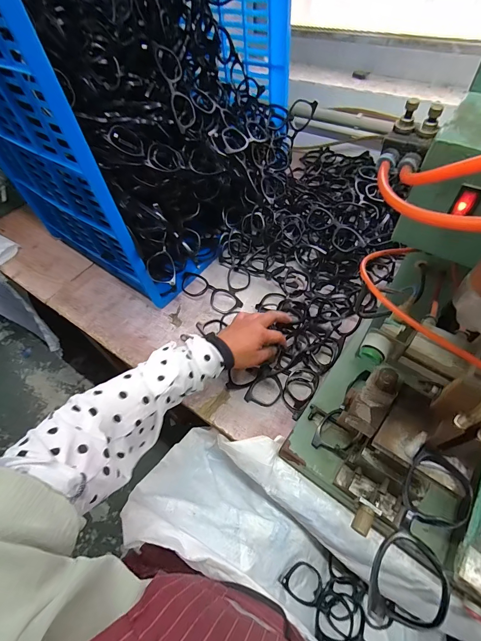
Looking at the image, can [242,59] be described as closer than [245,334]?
No

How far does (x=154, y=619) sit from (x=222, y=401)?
304mm

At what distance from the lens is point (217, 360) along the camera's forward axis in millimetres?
423

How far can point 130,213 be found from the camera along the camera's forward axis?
19.43 inches

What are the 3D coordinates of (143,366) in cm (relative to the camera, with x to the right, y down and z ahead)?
(-12.3, 5.8, 38.6)

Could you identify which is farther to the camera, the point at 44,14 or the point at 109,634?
the point at 44,14

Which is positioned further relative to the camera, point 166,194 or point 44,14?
point 166,194

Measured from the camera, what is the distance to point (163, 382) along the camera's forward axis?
373 millimetres

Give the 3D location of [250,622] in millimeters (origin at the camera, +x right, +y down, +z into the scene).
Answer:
(8, 255, 258)

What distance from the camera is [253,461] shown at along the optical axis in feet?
1.457

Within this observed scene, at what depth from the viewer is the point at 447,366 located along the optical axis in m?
0.225

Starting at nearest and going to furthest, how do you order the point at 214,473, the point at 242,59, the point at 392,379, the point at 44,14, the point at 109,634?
the point at 109,634, the point at 392,379, the point at 44,14, the point at 214,473, the point at 242,59

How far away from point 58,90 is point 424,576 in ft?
2.224

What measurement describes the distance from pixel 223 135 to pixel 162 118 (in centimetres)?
11.2

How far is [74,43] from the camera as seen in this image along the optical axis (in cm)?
40.3

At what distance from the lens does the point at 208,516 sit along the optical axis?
46.4 cm

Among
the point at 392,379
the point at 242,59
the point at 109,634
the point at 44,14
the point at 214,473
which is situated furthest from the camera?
the point at 242,59

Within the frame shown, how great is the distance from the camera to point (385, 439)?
0.958ft

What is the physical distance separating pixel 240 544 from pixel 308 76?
3.538ft

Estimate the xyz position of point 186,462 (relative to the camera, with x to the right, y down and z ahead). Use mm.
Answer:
(-96, 251, 539)

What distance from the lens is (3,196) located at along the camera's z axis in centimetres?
81.6

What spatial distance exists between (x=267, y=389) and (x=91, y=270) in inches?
19.23

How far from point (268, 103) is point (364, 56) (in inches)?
14.14
